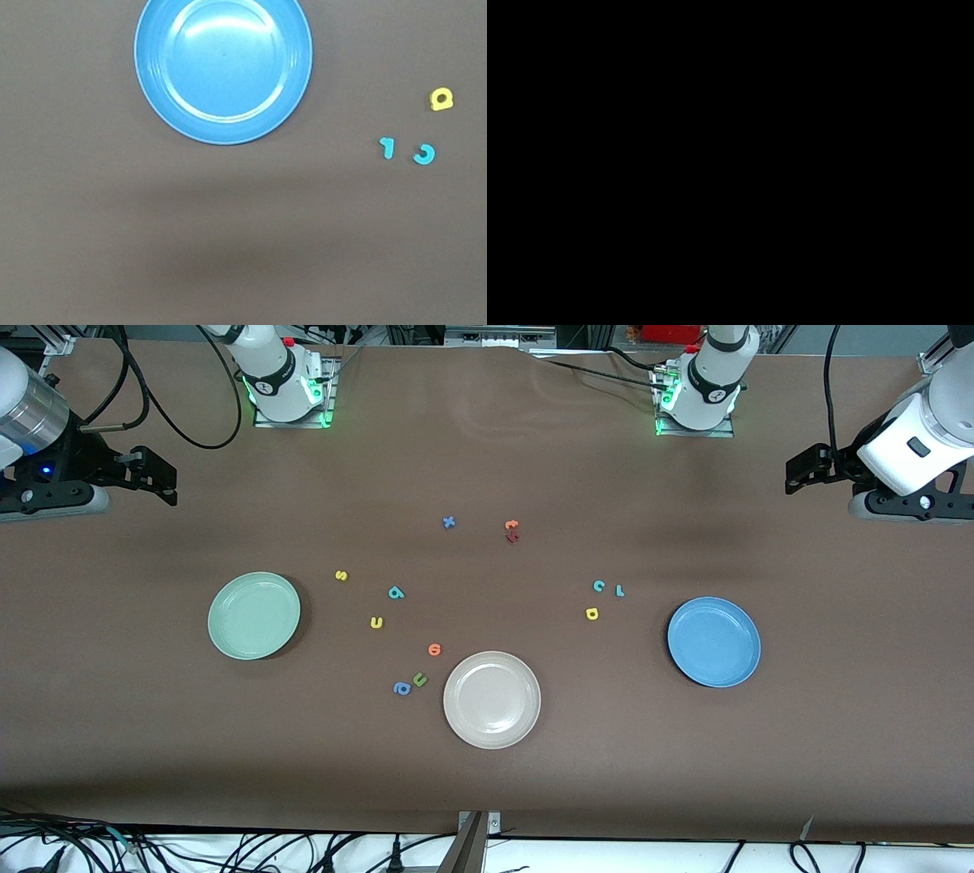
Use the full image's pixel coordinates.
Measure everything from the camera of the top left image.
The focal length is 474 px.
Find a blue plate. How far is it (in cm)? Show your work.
Pixel: (223, 50)
Endpoints: (134, 51), (312, 51)
Apparent size = 312 − 134 = 178 px
True size ≈ 19.8 cm
Depth = focal length × true size ÷ apparent size = 474 × 19.8 ÷ 178 = 52.7 cm
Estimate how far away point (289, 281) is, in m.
0.62
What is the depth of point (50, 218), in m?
0.60
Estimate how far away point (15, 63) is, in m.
0.55
